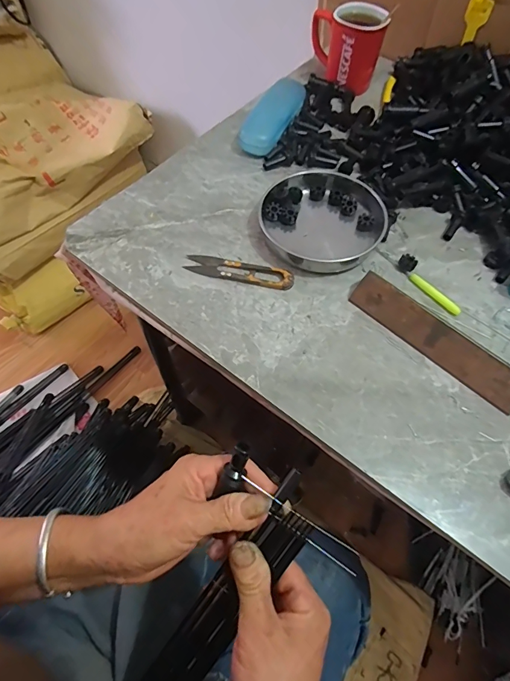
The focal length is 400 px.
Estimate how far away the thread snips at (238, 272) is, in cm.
42.7
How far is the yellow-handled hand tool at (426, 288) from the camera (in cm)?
42.7
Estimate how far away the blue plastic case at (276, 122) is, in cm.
55.2
